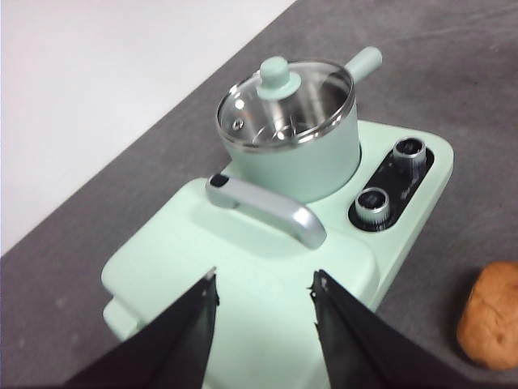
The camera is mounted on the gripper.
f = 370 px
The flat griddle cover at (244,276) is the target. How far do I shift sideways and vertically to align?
left by 1.9 cm, down by 11.6 cm
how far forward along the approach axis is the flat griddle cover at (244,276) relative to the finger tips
roughly 17.3 cm
